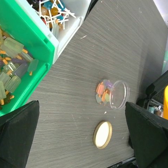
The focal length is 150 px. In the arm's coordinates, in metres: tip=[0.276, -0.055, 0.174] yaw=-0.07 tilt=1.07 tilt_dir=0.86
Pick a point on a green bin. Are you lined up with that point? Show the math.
Green bin: at (35, 31)
Going straight down, the gripper lands at: (24, 91)
Error right in the picture ≈ -0.002 m
Error up in the picture ≈ 0.082 m
Picture right, in the arm's axes = (cos(yaw), sin(yaw)) = (cos(-0.07), sin(-0.07)) = (0.998, -0.070)
Picture up, in the arm's axes = (-sin(yaw), cos(yaw)) = (0.070, 0.998)
Move = error right * picture right + error up * picture up = -0.002 * (0.998, -0.070) + 0.082 * (0.070, 0.998) = (0.004, 0.082) m
Target = tip + move = (0.276, -0.055) + (0.004, 0.082) = (0.280, 0.027) m
Distance to move = sqrt(0.004^2 + 0.082^2) = 0.082 m
Lined up (within 0.02 m)? 0.082 >= 0.02, so no
